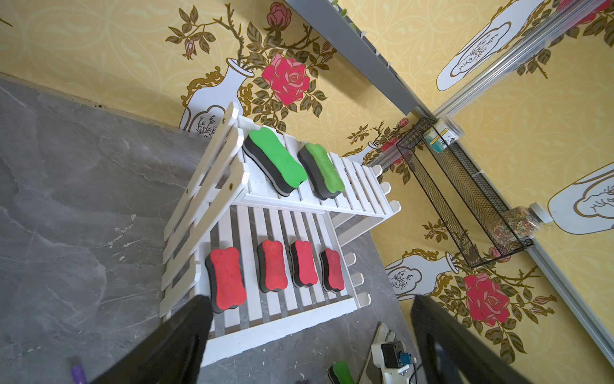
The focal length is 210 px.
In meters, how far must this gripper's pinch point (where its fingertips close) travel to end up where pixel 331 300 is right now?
0.323

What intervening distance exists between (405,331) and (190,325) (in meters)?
0.793

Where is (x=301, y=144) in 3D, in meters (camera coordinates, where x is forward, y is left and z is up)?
(0.304, 0.010, 0.055)

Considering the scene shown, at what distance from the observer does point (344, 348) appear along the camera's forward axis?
0.502m

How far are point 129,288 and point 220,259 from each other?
0.561 ft

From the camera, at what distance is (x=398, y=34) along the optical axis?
1.716ft

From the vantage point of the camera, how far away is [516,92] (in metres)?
0.644

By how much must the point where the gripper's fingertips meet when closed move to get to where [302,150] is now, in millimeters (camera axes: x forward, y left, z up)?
(175, 8, 93)

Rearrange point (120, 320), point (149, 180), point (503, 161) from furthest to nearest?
point (503, 161) → point (149, 180) → point (120, 320)

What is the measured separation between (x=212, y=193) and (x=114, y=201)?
0.249 m

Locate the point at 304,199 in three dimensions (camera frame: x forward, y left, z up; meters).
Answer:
(0.244, 0.004, -0.014)

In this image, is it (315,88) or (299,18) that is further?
(315,88)

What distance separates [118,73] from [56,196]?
24.6 cm

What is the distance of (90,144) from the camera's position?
1.272ft

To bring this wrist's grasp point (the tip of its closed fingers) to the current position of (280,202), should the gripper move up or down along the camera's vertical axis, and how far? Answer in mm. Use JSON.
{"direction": "up", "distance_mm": 35}

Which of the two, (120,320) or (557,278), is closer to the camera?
(120,320)

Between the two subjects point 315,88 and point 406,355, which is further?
point 315,88

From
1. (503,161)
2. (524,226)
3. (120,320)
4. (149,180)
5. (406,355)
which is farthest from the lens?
(503,161)

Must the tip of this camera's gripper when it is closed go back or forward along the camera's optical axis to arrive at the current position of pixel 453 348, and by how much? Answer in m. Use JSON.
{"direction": "back", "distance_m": 0.025}

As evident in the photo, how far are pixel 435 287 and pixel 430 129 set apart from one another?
500 millimetres

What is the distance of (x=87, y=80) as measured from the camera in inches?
16.47

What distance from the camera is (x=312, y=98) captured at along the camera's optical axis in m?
0.603

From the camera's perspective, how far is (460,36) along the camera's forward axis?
0.570 meters

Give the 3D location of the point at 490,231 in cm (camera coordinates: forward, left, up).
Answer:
(54.6, -46.6, -10.9)

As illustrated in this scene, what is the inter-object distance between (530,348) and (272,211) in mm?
743

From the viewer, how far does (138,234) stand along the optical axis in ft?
1.193

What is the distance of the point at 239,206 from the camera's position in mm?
363
